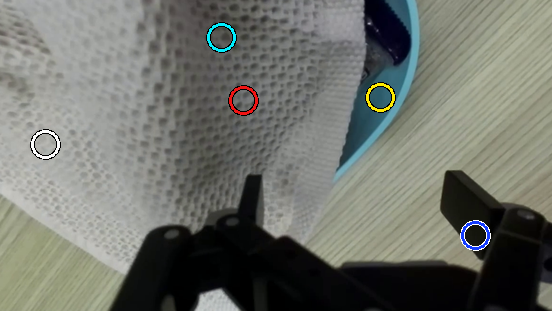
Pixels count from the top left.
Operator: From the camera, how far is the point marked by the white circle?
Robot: 17.0 centimetres
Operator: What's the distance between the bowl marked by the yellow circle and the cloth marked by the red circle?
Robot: 7.7 centimetres
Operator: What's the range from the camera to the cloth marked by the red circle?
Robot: 14.5 centimetres
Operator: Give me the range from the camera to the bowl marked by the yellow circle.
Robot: 17.9 centimetres
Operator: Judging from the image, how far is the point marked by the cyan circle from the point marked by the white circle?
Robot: 10.5 centimetres
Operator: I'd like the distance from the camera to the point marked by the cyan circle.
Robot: 13.1 centimetres
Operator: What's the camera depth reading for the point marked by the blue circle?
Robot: 13.3 centimetres
